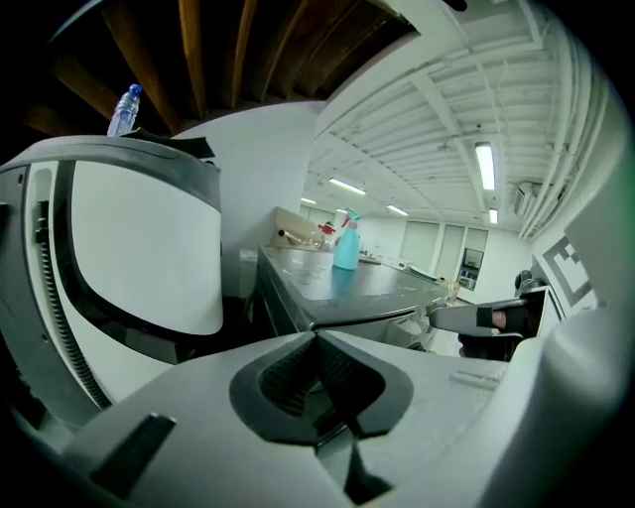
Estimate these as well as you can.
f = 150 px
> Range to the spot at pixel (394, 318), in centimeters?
That's 21.2 cm.
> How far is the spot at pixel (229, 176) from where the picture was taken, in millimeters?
The camera is 1161 mm from the spot at pixel (229, 176).
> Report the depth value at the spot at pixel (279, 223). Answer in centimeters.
I'd say 134.7 cm.
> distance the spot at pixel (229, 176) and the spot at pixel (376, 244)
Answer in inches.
211.7 in
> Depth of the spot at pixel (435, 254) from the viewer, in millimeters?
The spot at pixel (435, 254) sits about 4380 mm away.
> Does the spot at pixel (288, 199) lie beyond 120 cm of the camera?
yes
